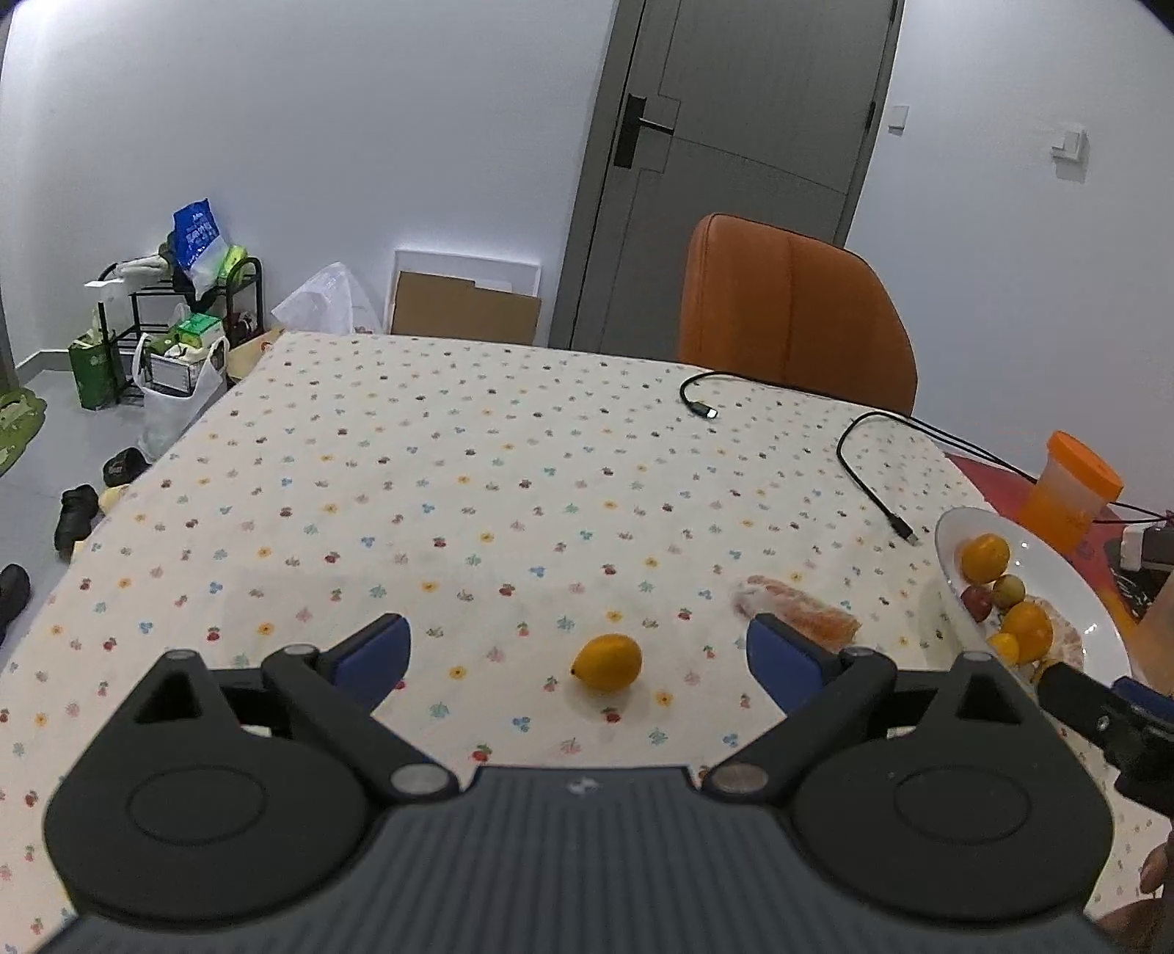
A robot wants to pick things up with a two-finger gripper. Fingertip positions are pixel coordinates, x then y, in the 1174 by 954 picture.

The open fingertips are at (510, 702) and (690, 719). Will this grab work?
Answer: No

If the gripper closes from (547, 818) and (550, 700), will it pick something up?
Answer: No

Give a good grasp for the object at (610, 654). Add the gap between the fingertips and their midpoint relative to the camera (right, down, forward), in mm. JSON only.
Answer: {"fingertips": [[603, 626], [610, 724]], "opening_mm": 52, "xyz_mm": [10, 78, 224]}

